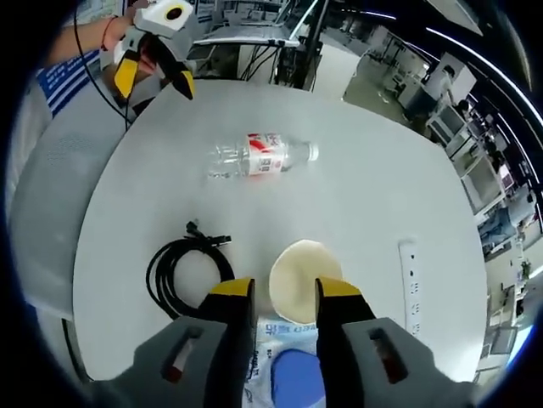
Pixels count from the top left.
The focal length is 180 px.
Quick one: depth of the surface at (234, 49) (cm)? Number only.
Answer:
141.7
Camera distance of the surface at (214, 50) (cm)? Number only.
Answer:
132.5
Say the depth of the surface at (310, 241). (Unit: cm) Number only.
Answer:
15.5
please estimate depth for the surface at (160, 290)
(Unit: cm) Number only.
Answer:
15.7
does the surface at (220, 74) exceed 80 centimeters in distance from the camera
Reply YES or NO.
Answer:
YES.
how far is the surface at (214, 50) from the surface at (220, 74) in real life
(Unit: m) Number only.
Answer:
0.313
